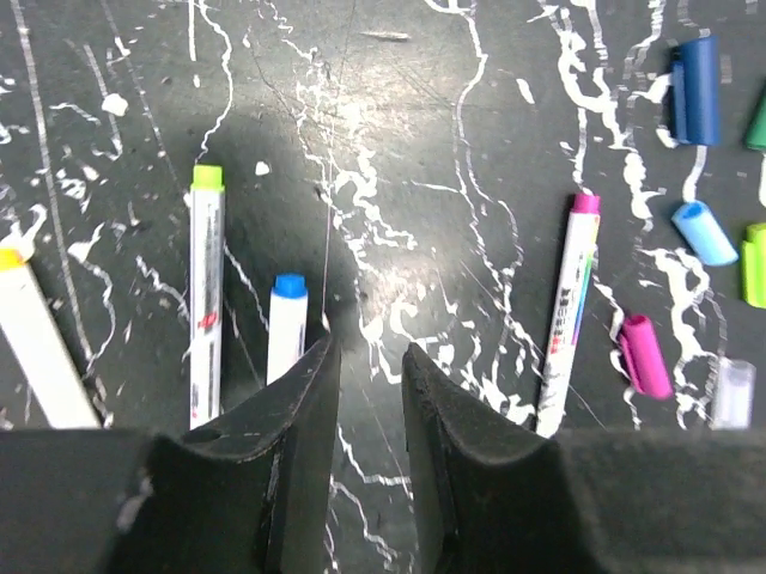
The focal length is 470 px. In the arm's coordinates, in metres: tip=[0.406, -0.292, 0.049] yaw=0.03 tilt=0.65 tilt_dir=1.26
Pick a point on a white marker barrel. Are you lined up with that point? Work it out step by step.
White marker barrel: at (289, 310)
Going straight down, the gripper lands at: (347, 315)
Gap right in the image ~ -0.023 m
Gap up in the image ~ 0.007 m
Image right, in the arm's axes = (cos(yaw), sin(yaw)) = (cos(0.03), sin(0.03)) = (1.000, 0.030)
Image up, in the arm's axes = (-sin(yaw), cos(yaw)) = (-0.030, 1.000)
Move = gap right * image right + gap up * image up = -0.023 * (1.000, 0.030) + 0.007 * (-0.030, 1.000) = (-0.023, 0.006) m
New position = tip + move = (0.406, -0.292) + (-0.023, 0.006) = (0.383, -0.286) m
Length of the move = sqrt((-0.023)**2 + 0.006**2) = 0.024 m
Lined up (within 0.02 m)? 0.024 >= 0.02, so no
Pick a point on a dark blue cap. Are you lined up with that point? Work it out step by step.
Dark blue cap: at (291, 284)
Going straight down, the gripper lands at: (347, 315)
Gap right in the image ~ -0.022 m
Gap up in the image ~ 0.017 m
Image right, in the arm's axes = (cos(yaw), sin(yaw)) = (cos(0.03), sin(0.03)) = (1.000, 0.030)
Image up, in the arm's axes = (-sin(yaw), cos(yaw)) = (-0.030, 1.000)
Move = gap right * image right + gap up * image up = -0.022 * (1.000, 0.030) + 0.017 * (-0.030, 1.000) = (-0.023, 0.016) m
New position = tip + move = (0.406, -0.292) + (-0.023, 0.016) = (0.383, -0.276) m
Length of the move = sqrt((-0.023)**2 + 0.016**2) = 0.028 m
Lined up (within 0.02 m)? 0.028 >= 0.02, so no
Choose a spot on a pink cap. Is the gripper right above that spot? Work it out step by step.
Pink cap: at (644, 361)
Going straight down, the gripper lands at: (347, 315)
Gap right in the image ~ 0.134 m
Gap up in the image ~ -0.029 m
Image right, in the arm's axes = (cos(yaw), sin(yaw)) = (cos(0.03), sin(0.03)) = (1.000, 0.030)
Image up, in the arm's axes = (-sin(yaw), cos(yaw)) = (-0.030, 1.000)
Move = gap right * image right + gap up * image up = 0.134 * (1.000, 0.030) + (-0.029) * (-0.030, 1.000) = (0.135, -0.025) m
New position = tip + move = (0.406, -0.292) + (0.135, -0.025) = (0.541, -0.317) m
Length of the move = sqrt(0.135**2 + (-0.025)**2) = 0.137 m
Lined up (within 0.02 m)? 0.137 >= 0.02, so no
